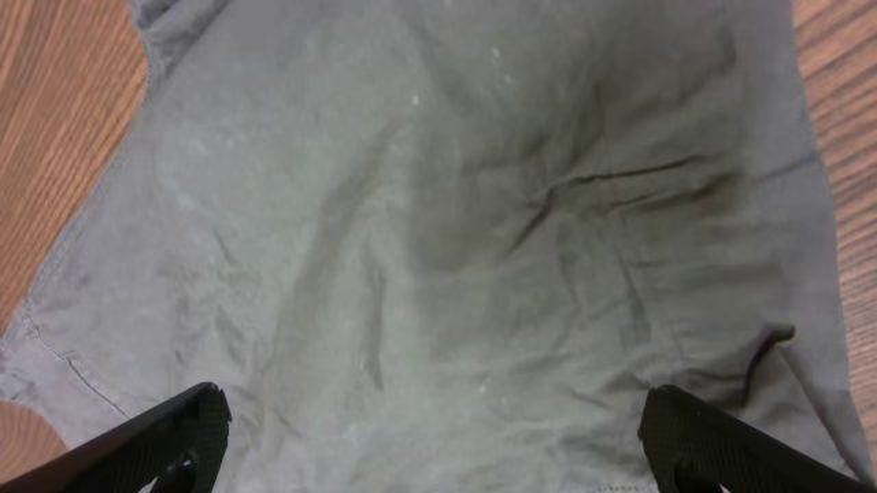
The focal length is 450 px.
Lateral shift needed to align the end effector with the grey cloth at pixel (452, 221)? Answer in centimeters.
right by 0.8 cm
How far forward is the grey cloth, measured from the fingertips along where the gripper points? Answer in centimeters.
11.8 cm
